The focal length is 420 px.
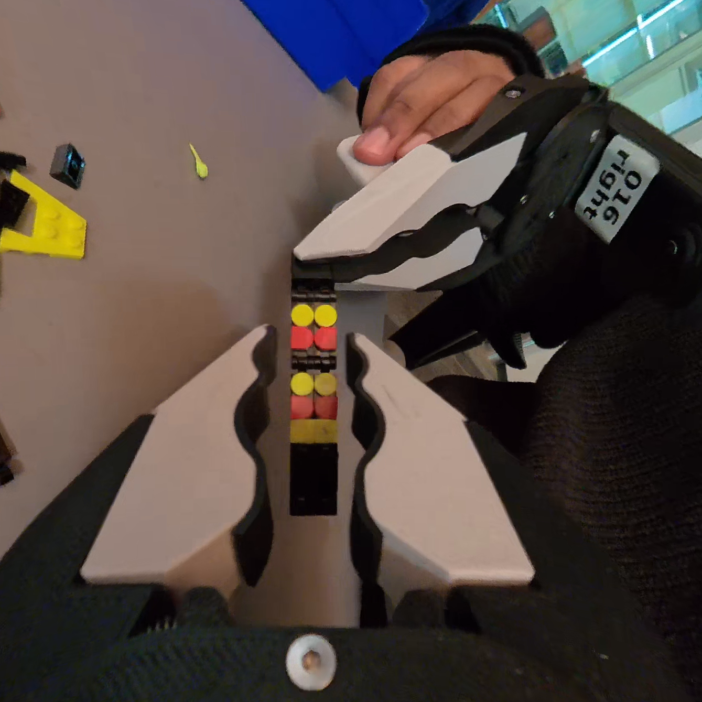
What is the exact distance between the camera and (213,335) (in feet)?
0.615

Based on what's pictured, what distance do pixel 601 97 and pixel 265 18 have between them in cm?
27.1

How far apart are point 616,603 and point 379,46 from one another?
41.1cm

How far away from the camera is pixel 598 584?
6.4 cm

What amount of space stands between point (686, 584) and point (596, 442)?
3.02 inches

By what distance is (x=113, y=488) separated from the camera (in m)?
0.072

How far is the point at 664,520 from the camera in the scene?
20.0 centimetres

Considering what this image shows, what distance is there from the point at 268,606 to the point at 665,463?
198 millimetres

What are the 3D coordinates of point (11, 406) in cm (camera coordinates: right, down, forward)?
(-10.0, 1.7, 11.4)

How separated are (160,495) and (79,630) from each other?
0.077ft

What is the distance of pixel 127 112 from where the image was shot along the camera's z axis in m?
0.194

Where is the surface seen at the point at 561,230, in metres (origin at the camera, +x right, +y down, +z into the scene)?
(0.152, -0.087, 0.334)

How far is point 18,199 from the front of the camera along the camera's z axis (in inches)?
5.27

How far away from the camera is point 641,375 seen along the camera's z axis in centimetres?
25.1

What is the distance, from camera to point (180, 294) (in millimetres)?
180

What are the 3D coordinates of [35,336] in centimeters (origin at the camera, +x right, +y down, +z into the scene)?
(-10.1, -0.4, 12.7)

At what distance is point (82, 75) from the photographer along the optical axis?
0.180 metres
